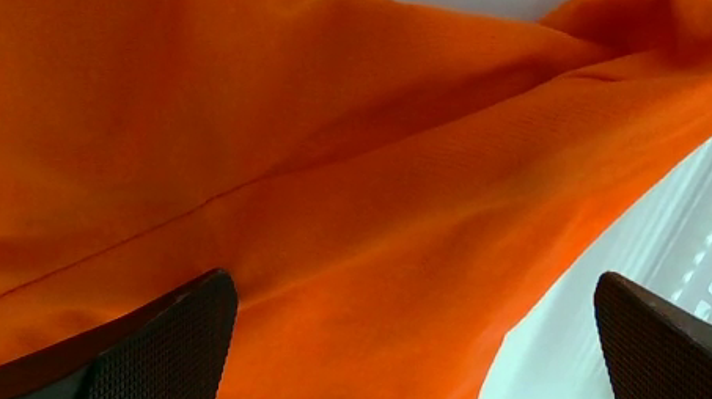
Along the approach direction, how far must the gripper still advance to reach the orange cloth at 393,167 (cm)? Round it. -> about 2 cm
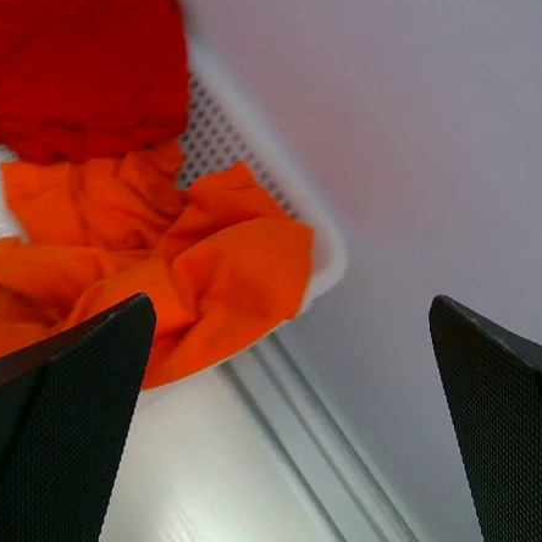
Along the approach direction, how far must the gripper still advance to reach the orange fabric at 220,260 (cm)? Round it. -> about 10 cm
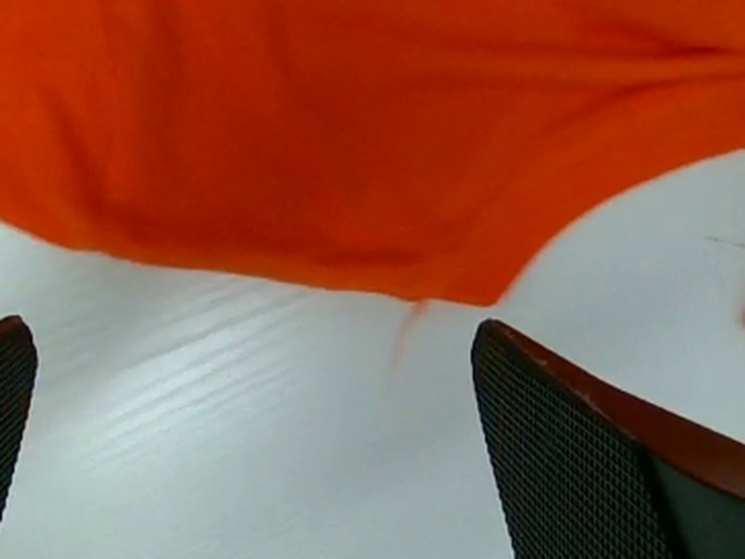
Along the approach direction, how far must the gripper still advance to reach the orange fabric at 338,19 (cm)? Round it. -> about 13 cm
